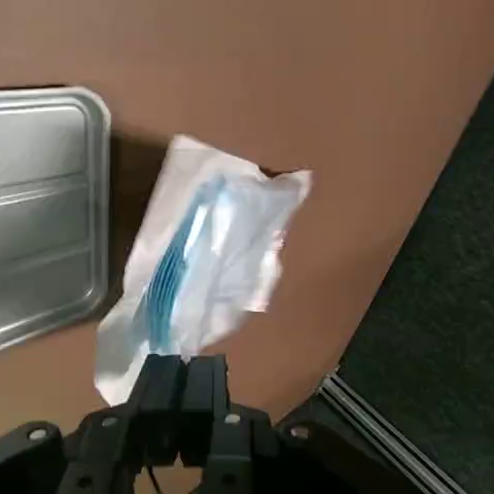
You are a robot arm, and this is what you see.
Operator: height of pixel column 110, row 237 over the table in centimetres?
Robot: 0.0 centimeters
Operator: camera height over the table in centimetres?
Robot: 17.8 centimeters
